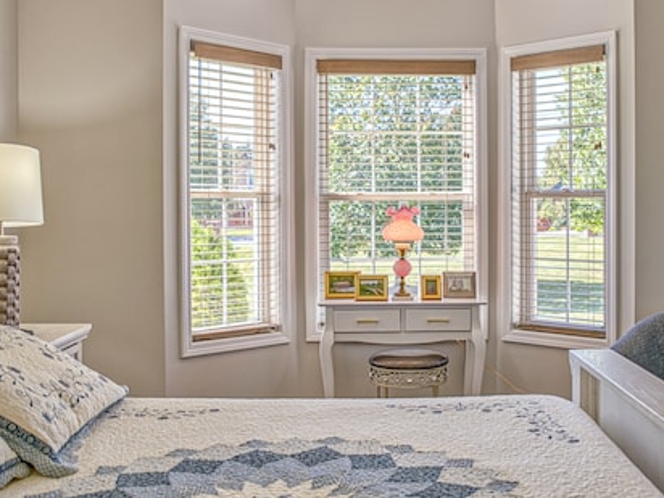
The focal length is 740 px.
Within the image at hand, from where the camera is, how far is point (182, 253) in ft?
12.4

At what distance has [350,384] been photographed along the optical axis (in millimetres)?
4245

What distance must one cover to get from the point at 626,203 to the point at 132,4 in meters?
2.63

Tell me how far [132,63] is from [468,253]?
80.0 inches

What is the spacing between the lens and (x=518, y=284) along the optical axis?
407 cm

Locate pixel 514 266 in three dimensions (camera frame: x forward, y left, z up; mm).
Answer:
(4072, -1022, -100)

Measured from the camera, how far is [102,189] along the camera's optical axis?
3.68 meters

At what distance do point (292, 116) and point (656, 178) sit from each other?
76.8 inches

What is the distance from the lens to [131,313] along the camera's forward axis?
12.2 feet

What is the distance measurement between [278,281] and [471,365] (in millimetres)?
1142

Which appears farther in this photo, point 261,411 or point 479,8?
point 479,8

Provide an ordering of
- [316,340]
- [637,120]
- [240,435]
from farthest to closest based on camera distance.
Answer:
[316,340] > [637,120] > [240,435]

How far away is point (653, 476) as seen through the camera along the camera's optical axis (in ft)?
5.86

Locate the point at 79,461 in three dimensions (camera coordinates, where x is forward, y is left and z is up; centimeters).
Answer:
(180, 58, -49)

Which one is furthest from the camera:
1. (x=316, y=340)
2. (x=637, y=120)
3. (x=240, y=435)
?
(x=316, y=340)

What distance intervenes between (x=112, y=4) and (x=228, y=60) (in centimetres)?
60

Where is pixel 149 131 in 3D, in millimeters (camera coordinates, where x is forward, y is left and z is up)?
(3676, 884, 575)

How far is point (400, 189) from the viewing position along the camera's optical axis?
13.7 ft

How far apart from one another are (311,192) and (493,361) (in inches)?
55.5

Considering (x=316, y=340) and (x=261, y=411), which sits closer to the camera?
(x=261, y=411)

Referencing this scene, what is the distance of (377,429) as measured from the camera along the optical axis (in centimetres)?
198

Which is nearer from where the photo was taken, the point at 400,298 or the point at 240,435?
the point at 240,435

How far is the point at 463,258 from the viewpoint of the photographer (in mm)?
4174
